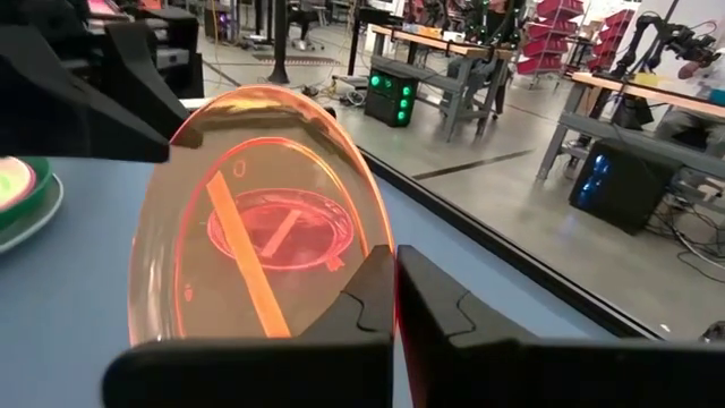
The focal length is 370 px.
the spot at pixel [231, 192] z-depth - 162 mm
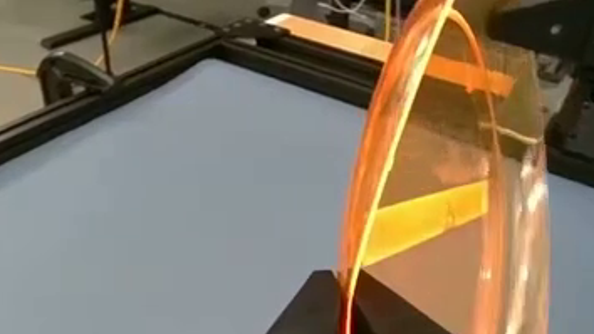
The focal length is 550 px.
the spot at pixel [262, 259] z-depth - 340 mm
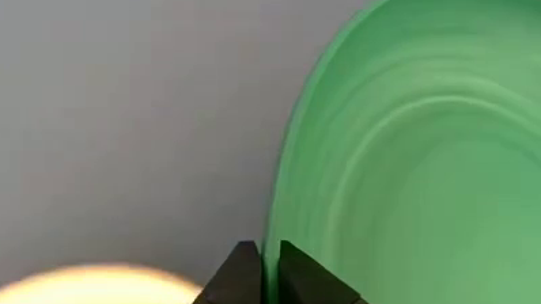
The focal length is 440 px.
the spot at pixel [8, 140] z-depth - 192 mm
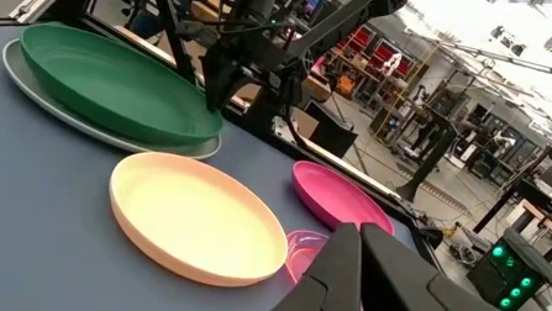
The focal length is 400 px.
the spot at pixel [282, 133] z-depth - 774 mm
